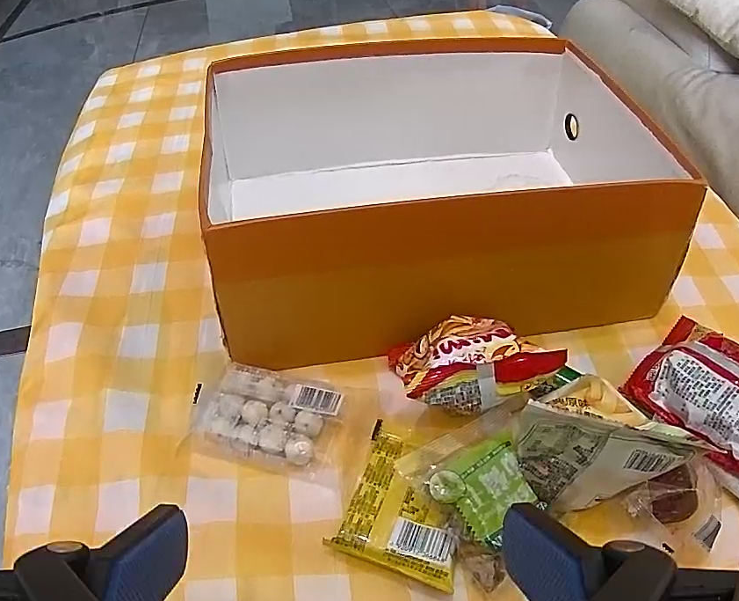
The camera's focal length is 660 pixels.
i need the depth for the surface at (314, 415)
36.1 centimetres

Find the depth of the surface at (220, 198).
43.1 centimetres

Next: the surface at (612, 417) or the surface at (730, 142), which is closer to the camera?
The surface at (612, 417)

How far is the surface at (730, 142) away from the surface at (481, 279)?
53.5 centimetres

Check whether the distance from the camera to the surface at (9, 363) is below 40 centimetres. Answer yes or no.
No

